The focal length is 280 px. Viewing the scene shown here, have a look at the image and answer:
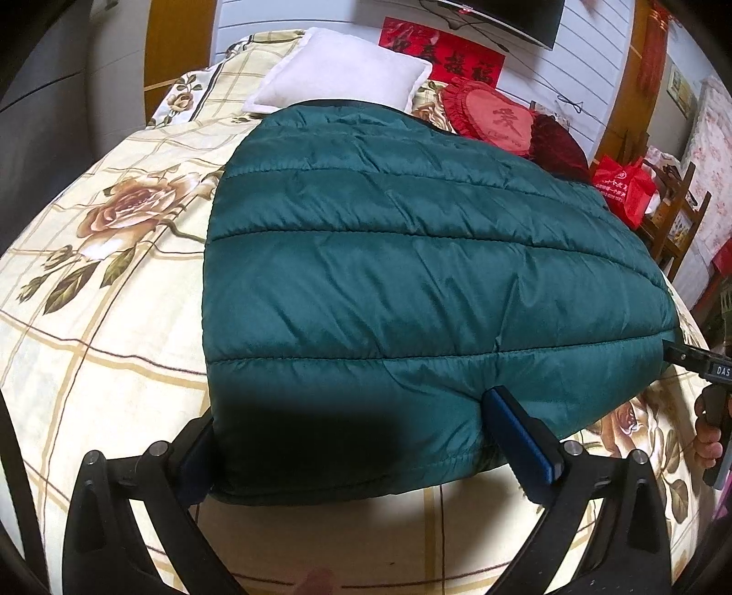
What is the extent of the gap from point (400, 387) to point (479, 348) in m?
0.03

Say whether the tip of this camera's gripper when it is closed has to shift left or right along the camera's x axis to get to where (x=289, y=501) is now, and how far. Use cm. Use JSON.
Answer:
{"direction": "left", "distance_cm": 2.7}

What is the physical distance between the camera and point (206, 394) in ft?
0.38

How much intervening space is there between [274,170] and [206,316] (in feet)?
0.23

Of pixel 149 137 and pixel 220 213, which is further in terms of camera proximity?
pixel 149 137

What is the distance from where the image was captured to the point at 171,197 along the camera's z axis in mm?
234

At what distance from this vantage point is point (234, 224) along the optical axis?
9.3cm

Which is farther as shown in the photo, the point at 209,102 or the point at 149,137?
the point at 209,102

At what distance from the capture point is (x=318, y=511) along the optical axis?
0.09m

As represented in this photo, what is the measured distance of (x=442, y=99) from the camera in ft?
2.56

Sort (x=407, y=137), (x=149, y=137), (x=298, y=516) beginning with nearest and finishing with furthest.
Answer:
1. (x=298, y=516)
2. (x=407, y=137)
3. (x=149, y=137)

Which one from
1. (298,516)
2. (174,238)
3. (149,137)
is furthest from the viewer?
(149,137)

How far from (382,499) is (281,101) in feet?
2.33

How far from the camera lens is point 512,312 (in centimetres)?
9.5

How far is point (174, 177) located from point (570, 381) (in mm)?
415

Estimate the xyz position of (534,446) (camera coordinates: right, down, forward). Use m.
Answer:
(0.050, 0.042, 0.064)

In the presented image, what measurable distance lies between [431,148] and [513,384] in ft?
0.40

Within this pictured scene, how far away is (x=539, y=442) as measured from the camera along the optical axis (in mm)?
65

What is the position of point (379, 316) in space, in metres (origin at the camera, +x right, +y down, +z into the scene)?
(0.005, 0.003, 0.087)

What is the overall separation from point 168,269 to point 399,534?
212mm

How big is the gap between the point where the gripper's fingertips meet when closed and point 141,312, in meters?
0.14

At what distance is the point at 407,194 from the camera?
0.348 feet

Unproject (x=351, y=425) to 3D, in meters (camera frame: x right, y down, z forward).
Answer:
(-0.004, 0.037, 0.081)

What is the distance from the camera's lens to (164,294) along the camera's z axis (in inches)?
5.93

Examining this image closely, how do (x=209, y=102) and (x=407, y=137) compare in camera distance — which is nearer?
(x=407, y=137)

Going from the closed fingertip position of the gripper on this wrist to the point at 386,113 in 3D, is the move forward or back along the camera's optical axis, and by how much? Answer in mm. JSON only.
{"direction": "forward", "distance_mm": 37}

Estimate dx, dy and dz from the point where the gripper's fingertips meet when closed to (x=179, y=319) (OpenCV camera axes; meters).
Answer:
(-0.109, -0.027, 0.011)
